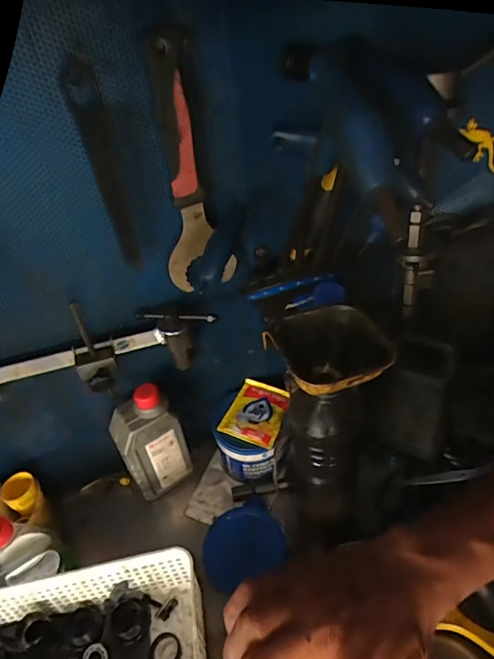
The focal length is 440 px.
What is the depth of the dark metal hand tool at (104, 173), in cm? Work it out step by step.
Opposite edges: (66, 59), (140, 263)
Real span across the view ≈ 20.4 cm
Apparent span = √((140 - 66)² + (263 - 59)²) = 217 px
Depth = focal length × real span / apparent span = 440 × 20.4 / 217 = 41.4 cm
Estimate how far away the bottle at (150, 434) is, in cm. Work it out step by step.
Opposite edges: (126, 401), (177, 485)
Real span across the view ≈ 13.1 cm
Apparent span = √((177 - 126)² + (485 - 401)²) = 98 px
Depth = focal length × real span / apparent span = 440 × 13.1 / 98 = 58.8 cm
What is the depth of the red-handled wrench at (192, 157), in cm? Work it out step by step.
Opposite edges: (175, 25), (203, 290)
Real span across the view ≈ 26.2 cm
Apparent span = √((203 - 175)² + (290 - 25)²) = 266 px
Depth = focal length × real span / apparent span = 440 × 26.2 / 266 = 43.3 cm
